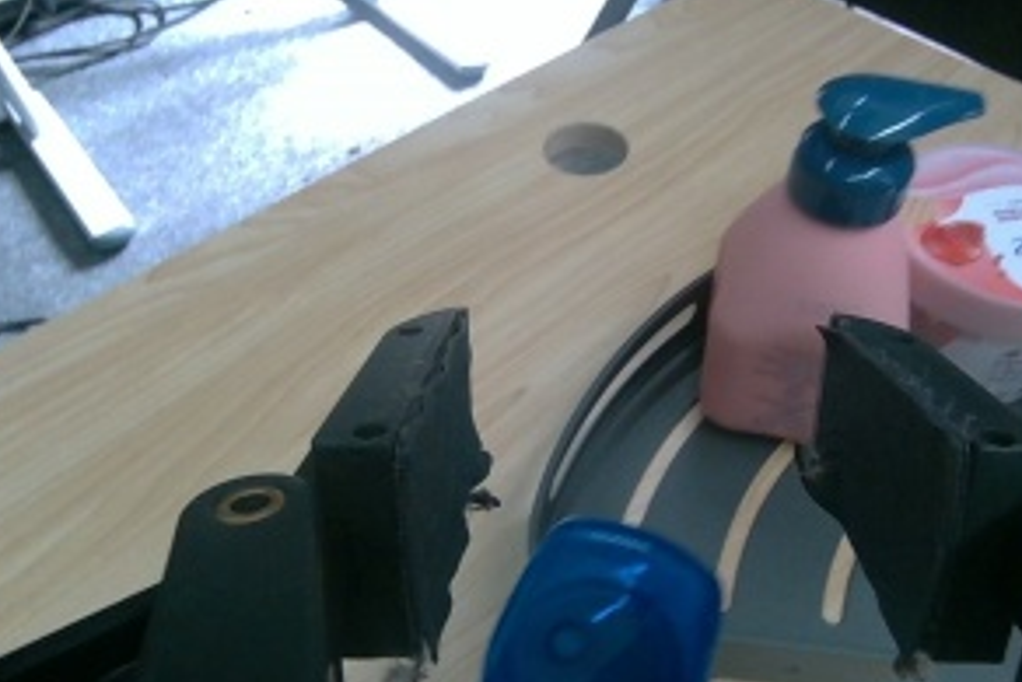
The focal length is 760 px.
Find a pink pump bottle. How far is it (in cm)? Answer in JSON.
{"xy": [796, 309], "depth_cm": 26.1}
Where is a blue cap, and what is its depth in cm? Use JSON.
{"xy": [600, 645], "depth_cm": 11.2}
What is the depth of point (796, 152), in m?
0.25
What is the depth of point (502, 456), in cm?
32.0
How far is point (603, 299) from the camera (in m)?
0.38
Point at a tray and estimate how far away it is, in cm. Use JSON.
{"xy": [782, 617], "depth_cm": 27.6}
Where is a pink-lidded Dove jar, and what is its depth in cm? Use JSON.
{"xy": [1020, 250], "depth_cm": 29.3}
